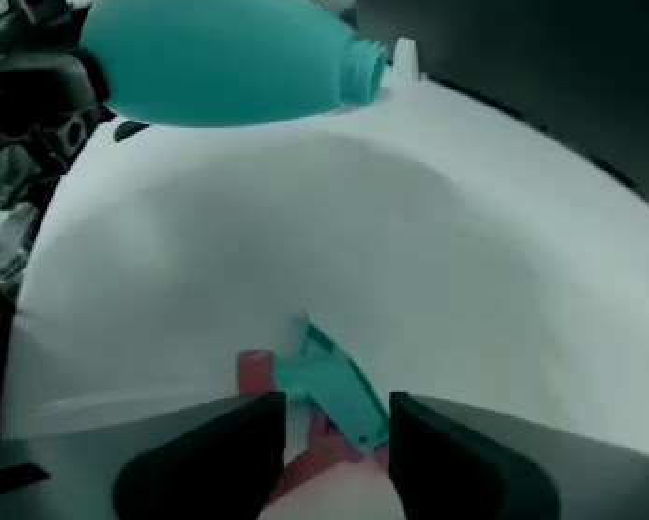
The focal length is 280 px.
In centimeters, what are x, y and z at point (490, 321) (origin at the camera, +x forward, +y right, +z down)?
(14.6, 9.4, 3.5)

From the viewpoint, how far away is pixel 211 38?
0.09 meters

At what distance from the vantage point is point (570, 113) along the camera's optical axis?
0.19m

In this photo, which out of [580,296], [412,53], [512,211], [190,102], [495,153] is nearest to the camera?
[190,102]

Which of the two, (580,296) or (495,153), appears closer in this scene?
(580,296)

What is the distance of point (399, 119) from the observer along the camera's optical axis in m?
0.29

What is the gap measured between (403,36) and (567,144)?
0.26 meters

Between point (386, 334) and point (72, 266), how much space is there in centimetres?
31.7

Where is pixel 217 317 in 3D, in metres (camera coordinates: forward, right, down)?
(0.181, -0.071, 0.038)

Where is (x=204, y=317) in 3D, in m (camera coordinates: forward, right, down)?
(0.183, -0.081, 0.039)

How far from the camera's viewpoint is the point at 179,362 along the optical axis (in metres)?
0.17

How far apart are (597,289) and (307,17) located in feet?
0.72

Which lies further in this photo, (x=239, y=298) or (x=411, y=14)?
(x=411, y=14)

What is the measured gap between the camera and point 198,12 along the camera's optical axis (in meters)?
0.09

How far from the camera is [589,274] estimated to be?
0.15m

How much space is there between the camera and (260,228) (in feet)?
0.74

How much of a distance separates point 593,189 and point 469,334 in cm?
19.4

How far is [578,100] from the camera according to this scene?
0.18 meters

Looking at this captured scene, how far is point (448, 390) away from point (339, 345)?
0.204 feet

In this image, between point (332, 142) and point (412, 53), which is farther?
point (412, 53)

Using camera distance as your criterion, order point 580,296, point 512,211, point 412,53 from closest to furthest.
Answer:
point 580,296
point 512,211
point 412,53

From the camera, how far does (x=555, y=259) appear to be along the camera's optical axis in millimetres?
159

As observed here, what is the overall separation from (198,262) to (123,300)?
7.3cm
